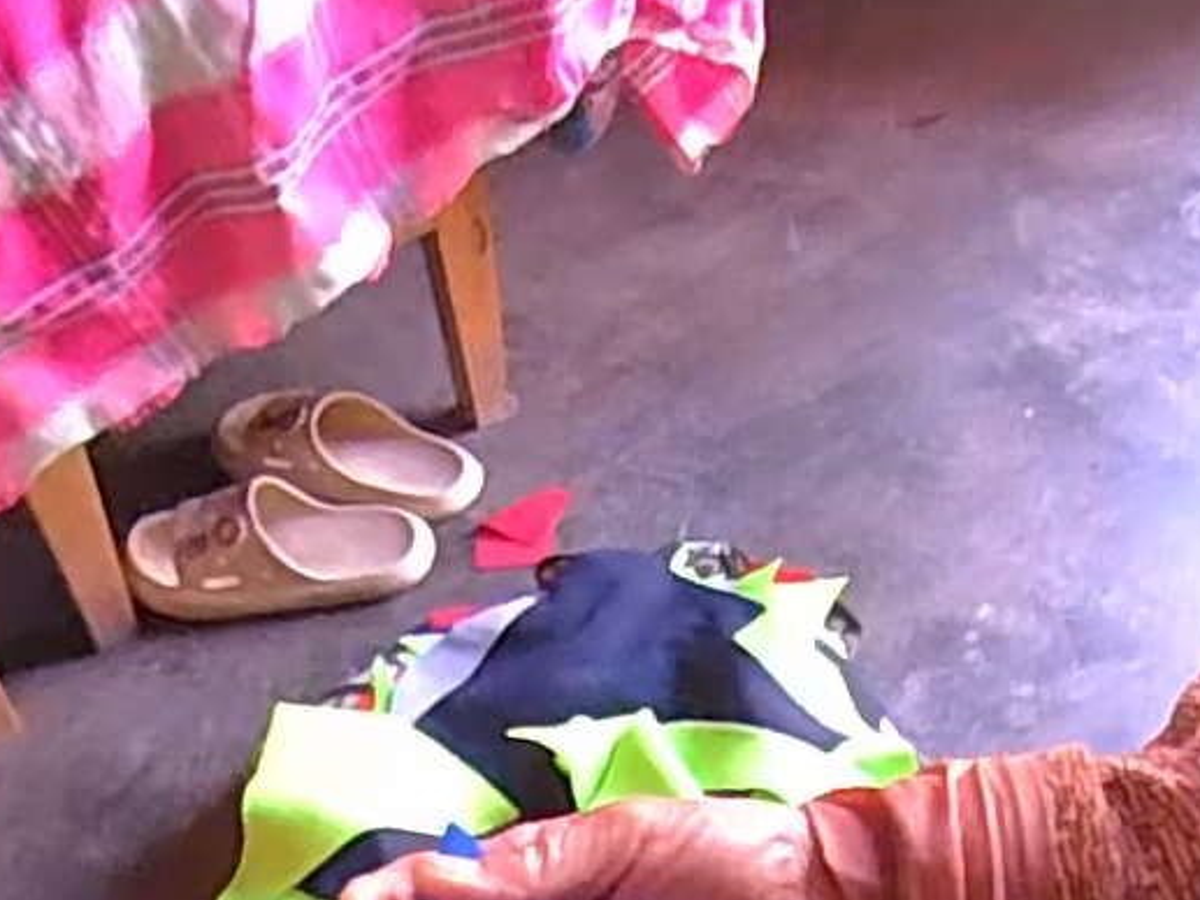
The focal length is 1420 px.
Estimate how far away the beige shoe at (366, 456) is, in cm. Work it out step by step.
Opposite edges: (221, 417), (485, 482)
Real size across the view ~ 22.1 cm
Size in the image = sqrt((485 - 221)**2 + (482 - 417)**2) = 272 px
Depth = focal length * real size / size in the image = 1420 * 22.1 / 272 = 115.4 cm
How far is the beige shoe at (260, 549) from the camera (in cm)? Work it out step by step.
Opposite edges: (123, 562), (432, 527)
Real size across the view ~ 23.6 cm
Size in the image = sqrt((432 - 123)**2 + (562 - 527)**2) = 311 px
Depth = focal length * real size / size in the image = 1420 * 23.6 / 311 = 107.8 cm
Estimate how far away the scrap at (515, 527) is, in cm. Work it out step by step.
Opposite edges: (472, 559), (569, 504)
Real size across the view ~ 9.0 cm
Size in the image = sqrt((569 - 472)**2 + (559 - 504)**2) = 112 px
Depth = focal length * real size / size in the image = 1420 * 9.0 / 112 = 114.1 cm
